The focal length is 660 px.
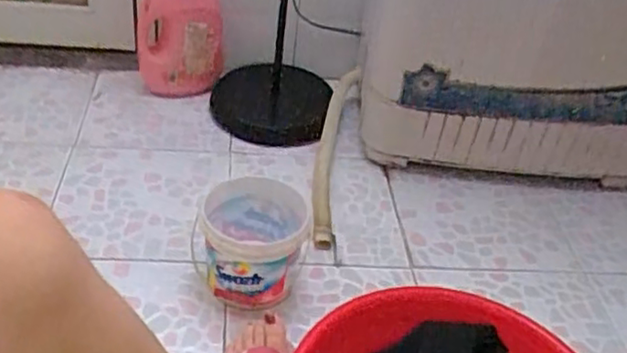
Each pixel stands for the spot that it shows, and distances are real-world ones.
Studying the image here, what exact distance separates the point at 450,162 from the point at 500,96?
174 mm

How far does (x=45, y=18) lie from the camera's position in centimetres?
123.4

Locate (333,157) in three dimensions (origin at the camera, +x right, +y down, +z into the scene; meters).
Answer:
(0.036, -0.034, 1.215)

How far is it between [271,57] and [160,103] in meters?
0.240

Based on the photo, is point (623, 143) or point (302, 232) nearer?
point (302, 232)

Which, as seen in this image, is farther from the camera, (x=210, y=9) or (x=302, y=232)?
(x=210, y=9)

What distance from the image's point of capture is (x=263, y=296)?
91.1cm

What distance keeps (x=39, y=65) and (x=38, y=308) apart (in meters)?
0.984

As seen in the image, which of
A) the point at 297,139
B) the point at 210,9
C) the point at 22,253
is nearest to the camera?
the point at 22,253

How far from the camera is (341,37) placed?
1312 mm

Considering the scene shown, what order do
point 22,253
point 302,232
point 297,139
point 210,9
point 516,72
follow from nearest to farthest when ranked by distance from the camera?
point 22,253, point 302,232, point 516,72, point 210,9, point 297,139

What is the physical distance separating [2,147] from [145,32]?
327 millimetres

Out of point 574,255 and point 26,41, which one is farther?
point 26,41

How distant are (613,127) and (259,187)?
2.064 feet

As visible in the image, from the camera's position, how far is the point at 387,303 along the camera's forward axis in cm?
79.9

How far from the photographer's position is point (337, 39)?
52.05 inches

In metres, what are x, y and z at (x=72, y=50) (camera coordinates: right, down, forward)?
(-0.469, -0.244, 1.274)

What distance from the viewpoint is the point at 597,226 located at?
1109mm

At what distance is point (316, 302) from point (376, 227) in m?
0.189

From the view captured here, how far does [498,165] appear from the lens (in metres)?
1.204

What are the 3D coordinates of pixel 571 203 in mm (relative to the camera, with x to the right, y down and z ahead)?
(450, 47, 1155)

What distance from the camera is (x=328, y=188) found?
1.134 metres

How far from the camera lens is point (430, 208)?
1.142 meters
